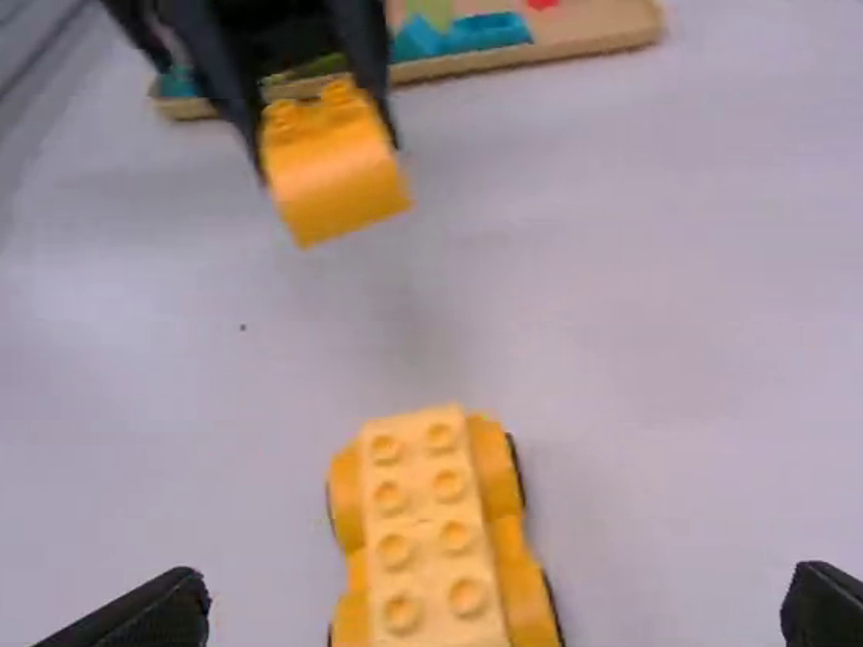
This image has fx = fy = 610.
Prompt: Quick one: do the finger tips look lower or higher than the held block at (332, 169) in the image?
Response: lower

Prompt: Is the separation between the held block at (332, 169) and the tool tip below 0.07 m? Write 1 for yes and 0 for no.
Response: 0

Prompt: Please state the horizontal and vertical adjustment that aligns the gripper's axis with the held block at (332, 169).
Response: left: 0.042 m and up: 0.054 m

